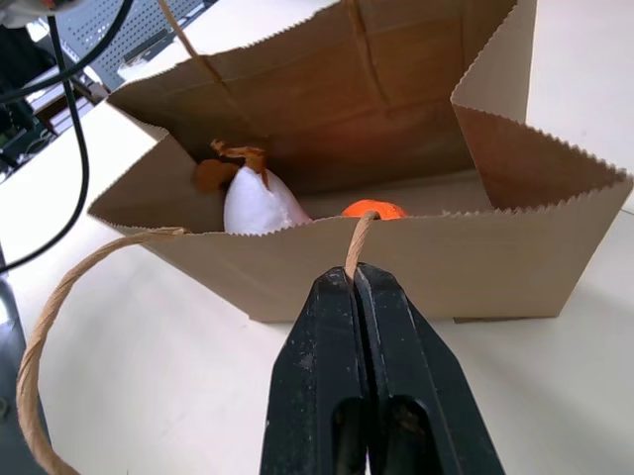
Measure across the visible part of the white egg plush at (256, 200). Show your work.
True size ~ 5.0 cm
Edges: (225, 200), (296, 200)
Apparent size = 296 - 225 = 71 px
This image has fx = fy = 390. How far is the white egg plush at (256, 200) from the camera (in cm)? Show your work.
Distance = focal length * true size / apparent size = 390 * 5.0 / 71 = 27.5 cm
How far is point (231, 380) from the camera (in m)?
0.260
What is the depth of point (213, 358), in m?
0.275
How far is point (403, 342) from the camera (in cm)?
6.5
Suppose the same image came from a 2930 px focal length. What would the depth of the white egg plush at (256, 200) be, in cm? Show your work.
Distance = focal length * true size / apparent size = 2930 * 5.0 / 71 = 206.3 cm
